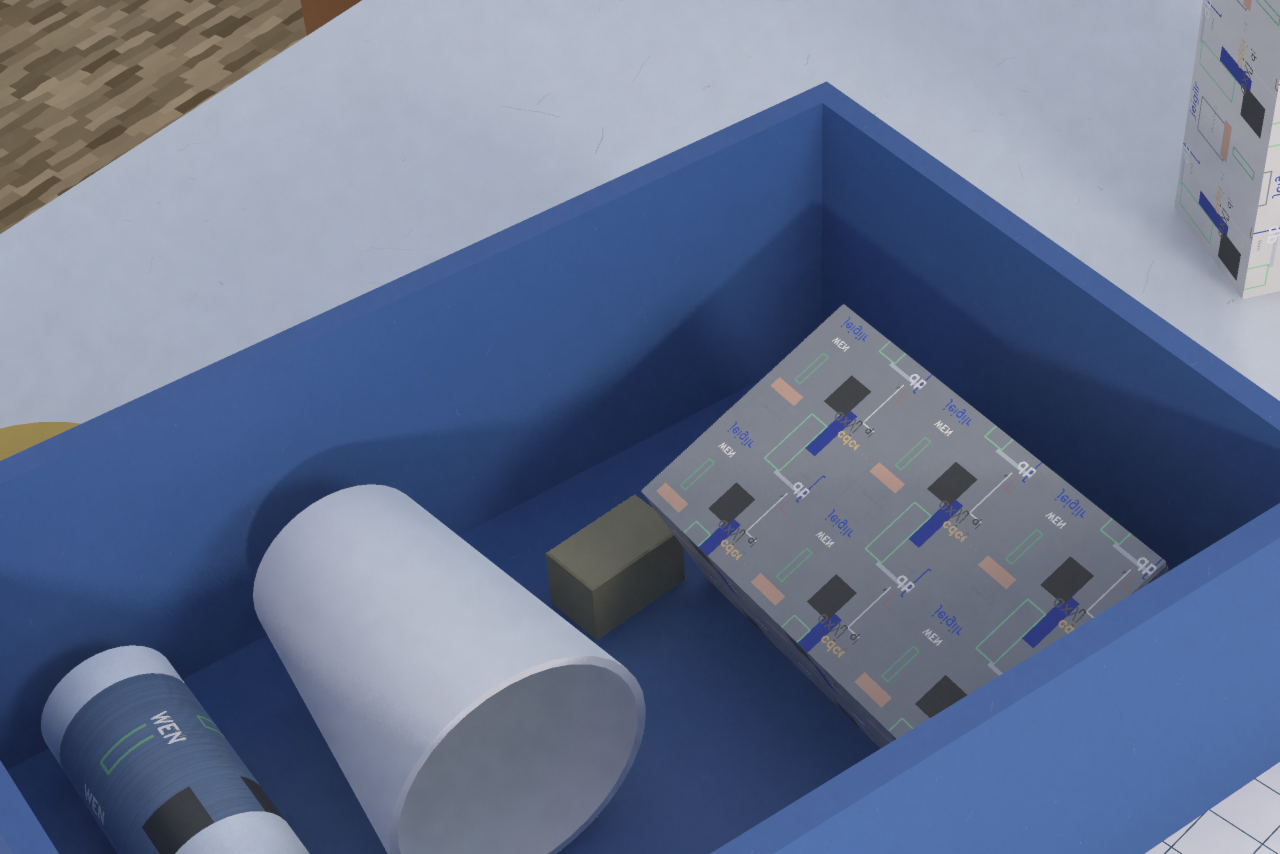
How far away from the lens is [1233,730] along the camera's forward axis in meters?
0.690

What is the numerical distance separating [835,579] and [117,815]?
9.18 inches

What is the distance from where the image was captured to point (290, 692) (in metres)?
0.766

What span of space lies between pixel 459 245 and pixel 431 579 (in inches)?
11.52

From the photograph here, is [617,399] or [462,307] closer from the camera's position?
[462,307]

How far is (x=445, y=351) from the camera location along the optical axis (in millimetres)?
760

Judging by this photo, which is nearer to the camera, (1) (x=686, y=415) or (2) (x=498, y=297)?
(2) (x=498, y=297)

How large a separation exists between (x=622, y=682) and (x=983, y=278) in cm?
19.5

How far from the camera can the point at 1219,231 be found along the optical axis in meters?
0.903

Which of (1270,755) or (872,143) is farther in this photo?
(872,143)

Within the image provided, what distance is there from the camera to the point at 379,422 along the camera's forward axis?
0.760 metres

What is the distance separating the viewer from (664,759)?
736 mm

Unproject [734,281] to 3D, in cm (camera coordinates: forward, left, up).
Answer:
(82.9, -3.5, 5.4)

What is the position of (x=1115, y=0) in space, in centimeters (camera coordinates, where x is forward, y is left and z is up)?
(106.1, -22.6, 20.3)

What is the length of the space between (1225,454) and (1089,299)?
6.7cm

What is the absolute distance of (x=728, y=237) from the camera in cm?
81.3

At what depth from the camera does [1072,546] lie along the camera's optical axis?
2.208ft
